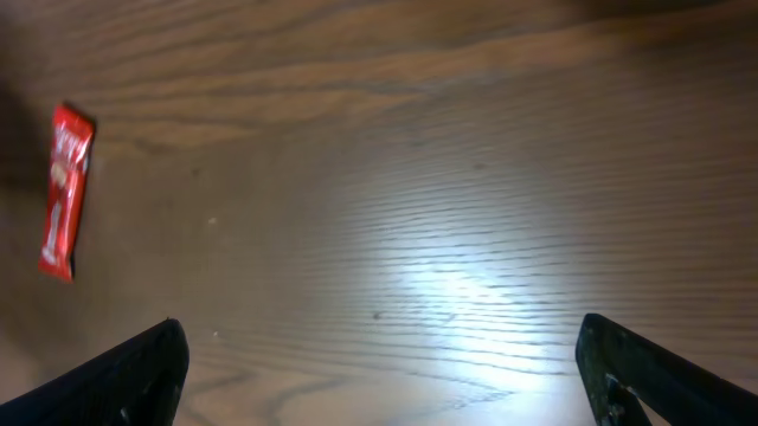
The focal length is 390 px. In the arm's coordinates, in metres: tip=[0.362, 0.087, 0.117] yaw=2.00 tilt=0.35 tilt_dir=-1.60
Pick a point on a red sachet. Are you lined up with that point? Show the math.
Red sachet: pixel (75, 129)
Where the gripper would land: (449, 214)
Gap right in the image ≈ -0.270 m
Gap up in the image ≈ 0.040 m
Image right, in the arm's axes = (cos(yaw), sin(yaw)) = (cos(2.00), sin(2.00)) = (-0.416, 0.909)
Image up, in the arm's axes = (-sin(yaw), cos(yaw)) = (-0.909, -0.416)
Move = gap right · image right + gap up · image up = -0.270 · (-0.416, 0.909) + 0.040 · (-0.909, -0.416) = (0.076, -0.262) m
Target = tip + move = (0.362, 0.087) + (0.076, -0.262) = (0.438, -0.175) m
Length of the move = √(0.076² + (-0.262)²) = 0.273 m
Lined up (within 0.02 m)? 0.273 ≥ 0.02, so no
